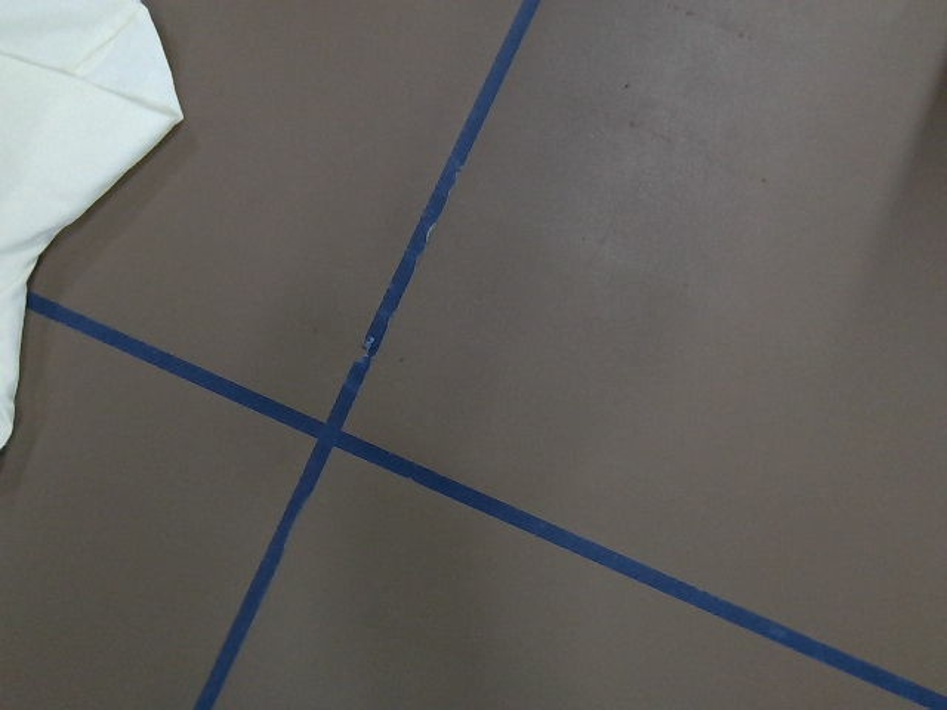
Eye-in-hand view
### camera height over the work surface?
The camera is at 40.1 cm.

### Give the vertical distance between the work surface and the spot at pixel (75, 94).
Its height is 0.0 cm.

